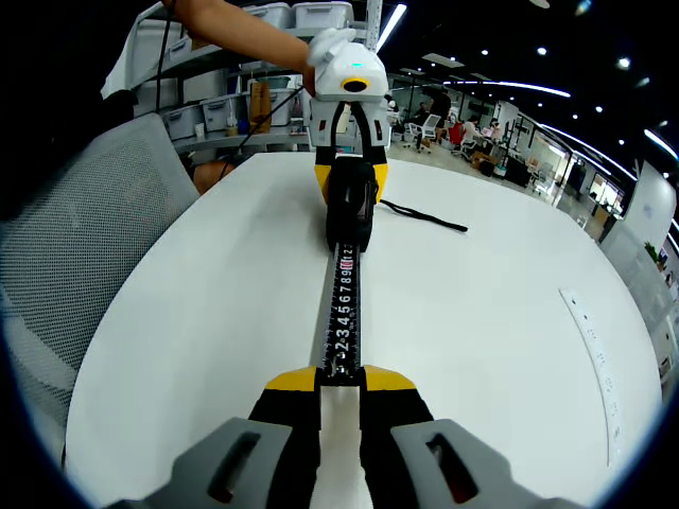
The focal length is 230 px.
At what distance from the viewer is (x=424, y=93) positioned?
407.4 centimetres

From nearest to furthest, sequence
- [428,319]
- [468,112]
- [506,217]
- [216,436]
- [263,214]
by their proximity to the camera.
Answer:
[216,436]
[428,319]
[263,214]
[506,217]
[468,112]

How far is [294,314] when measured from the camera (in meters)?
0.174

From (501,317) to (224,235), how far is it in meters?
0.321

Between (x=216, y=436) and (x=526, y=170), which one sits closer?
(x=216, y=436)

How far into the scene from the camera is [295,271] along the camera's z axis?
0.685 feet

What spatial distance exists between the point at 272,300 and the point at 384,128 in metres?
0.220

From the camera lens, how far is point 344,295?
0.554 ft

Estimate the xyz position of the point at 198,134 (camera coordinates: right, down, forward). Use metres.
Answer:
(-0.899, -0.801, 1.017)

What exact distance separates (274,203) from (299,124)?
1.087 metres

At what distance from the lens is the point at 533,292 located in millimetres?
212

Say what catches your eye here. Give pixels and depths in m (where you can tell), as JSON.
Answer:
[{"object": "white power strip", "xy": [598, 365]}, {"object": "black tape measure case", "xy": [350, 202], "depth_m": 0.192}, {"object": "grey mesh chair", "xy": [96, 243]}]

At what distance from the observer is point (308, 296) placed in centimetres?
18.9

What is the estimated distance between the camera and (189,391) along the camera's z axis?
0.364ft

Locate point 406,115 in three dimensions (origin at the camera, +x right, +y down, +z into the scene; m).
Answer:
(1.417, -3.286, 4.081)

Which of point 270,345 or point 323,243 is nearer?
point 270,345

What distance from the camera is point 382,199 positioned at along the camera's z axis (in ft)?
1.121

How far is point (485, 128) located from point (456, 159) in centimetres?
128.2
